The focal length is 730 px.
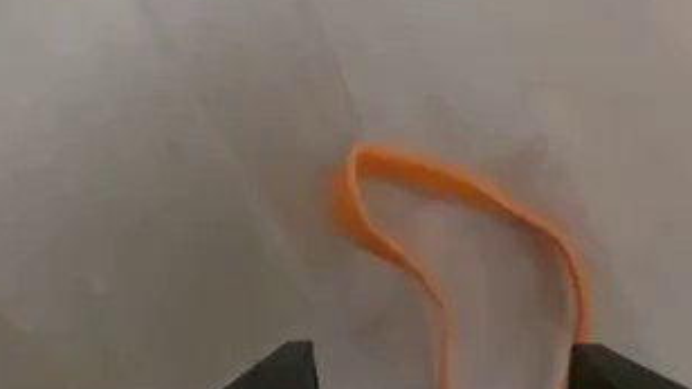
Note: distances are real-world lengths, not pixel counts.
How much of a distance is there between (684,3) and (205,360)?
106 millimetres

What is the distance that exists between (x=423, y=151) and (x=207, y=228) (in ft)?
0.128

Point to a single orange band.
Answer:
[468,324]

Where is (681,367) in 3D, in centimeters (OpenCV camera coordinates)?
(6.6, 3.4, 13.8)

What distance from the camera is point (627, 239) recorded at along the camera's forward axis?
0.438 ft

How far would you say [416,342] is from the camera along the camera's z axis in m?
0.130

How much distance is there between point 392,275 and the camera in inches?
5.03

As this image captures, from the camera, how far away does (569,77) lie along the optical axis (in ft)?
0.423

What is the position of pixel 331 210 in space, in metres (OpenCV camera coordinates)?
(-0.002, 0.003, 0.125)

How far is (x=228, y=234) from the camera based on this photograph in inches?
4.84

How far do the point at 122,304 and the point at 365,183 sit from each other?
46 millimetres

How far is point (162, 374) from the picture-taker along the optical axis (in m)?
0.124

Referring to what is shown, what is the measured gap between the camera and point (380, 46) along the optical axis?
12.4 cm

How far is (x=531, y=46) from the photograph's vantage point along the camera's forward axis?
127 millimetres

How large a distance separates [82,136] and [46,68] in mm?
11
